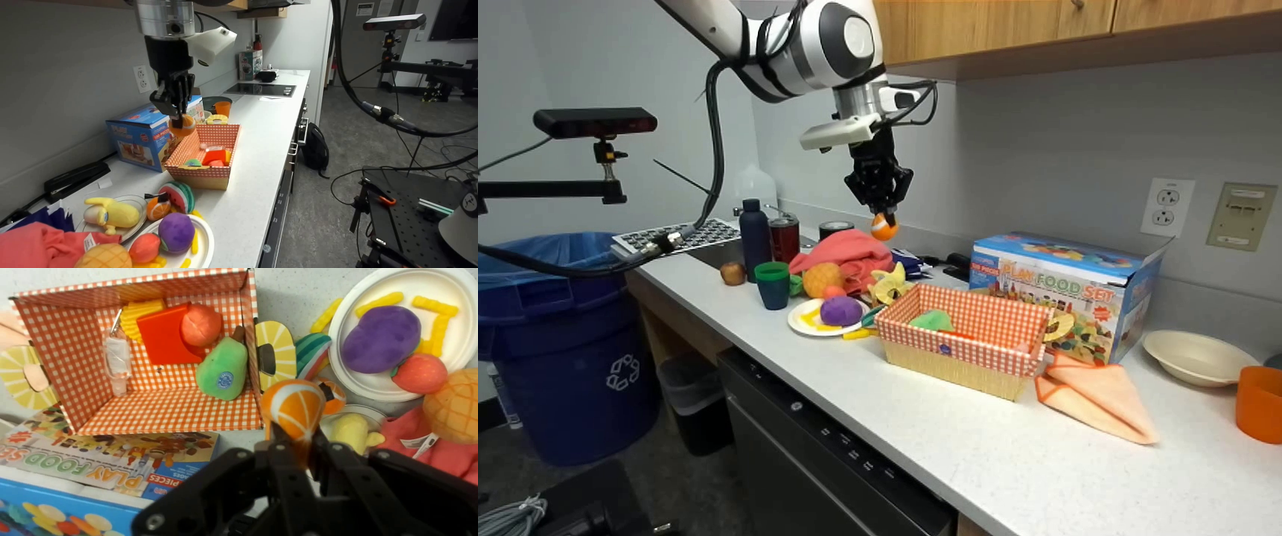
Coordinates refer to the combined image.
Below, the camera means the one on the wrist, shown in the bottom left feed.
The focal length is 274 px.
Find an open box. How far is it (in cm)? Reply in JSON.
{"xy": [167, 411], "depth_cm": 37.6}
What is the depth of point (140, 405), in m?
0.398
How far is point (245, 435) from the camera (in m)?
0.454
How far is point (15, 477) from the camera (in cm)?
31.4
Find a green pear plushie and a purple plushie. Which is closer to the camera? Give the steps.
Green pear plushie: at (224, 370), depth ≈ 33.8 cm
Purple plushie: at (383, 338), depth ≈ 30.1 cm
Comparison: 30.1 < 33.8
Closer to the camera: purple plushie
